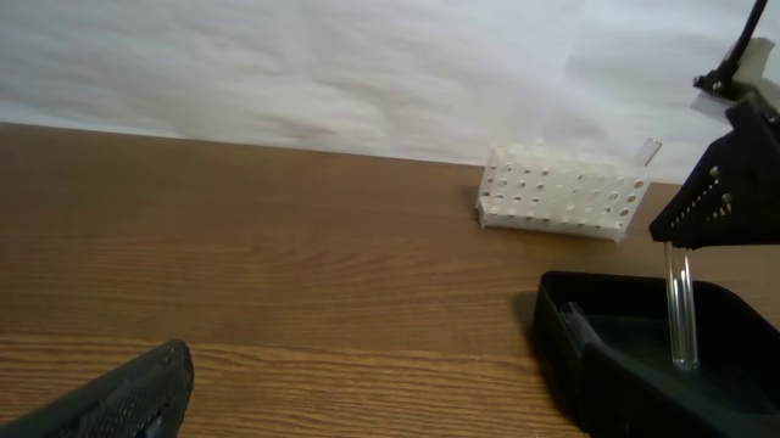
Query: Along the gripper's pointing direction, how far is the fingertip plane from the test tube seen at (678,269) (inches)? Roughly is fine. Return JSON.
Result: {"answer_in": 8}
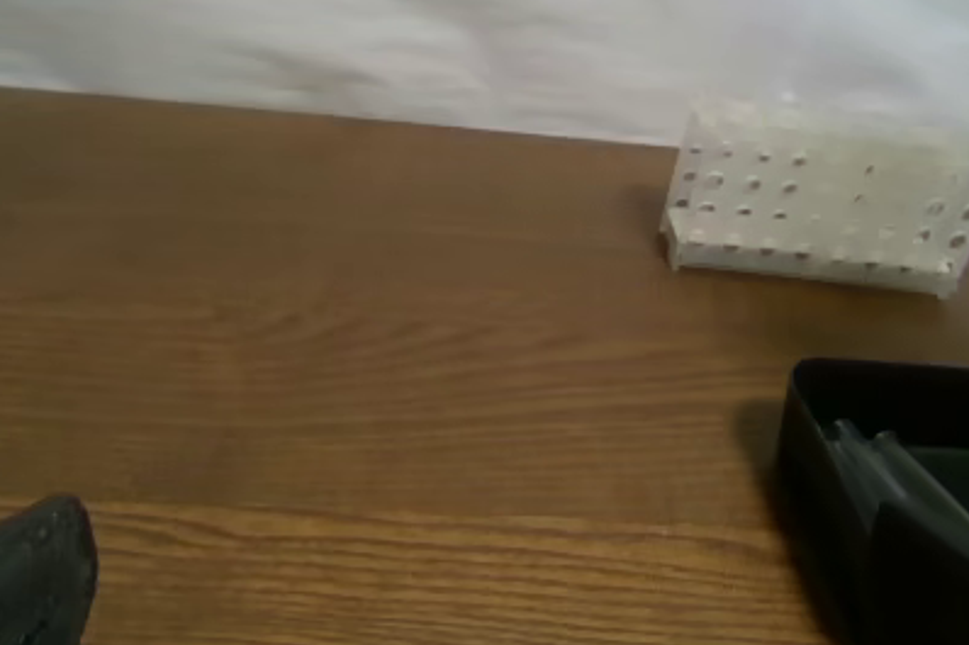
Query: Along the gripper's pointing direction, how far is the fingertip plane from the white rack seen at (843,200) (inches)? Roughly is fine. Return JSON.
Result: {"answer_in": 14}
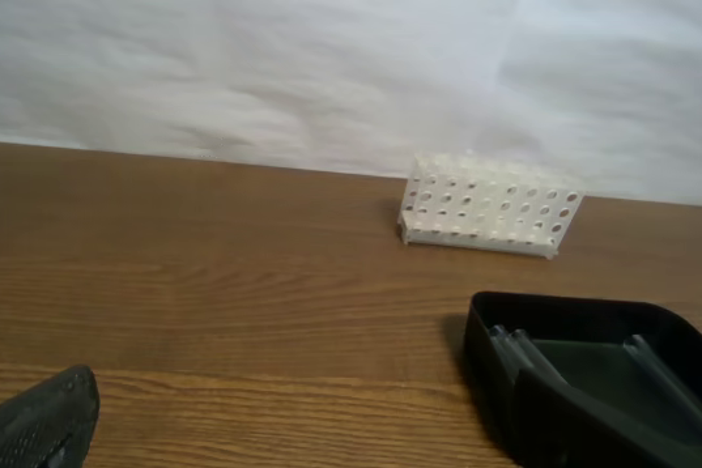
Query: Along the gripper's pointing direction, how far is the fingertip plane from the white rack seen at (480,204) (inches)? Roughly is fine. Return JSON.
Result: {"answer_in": 14}
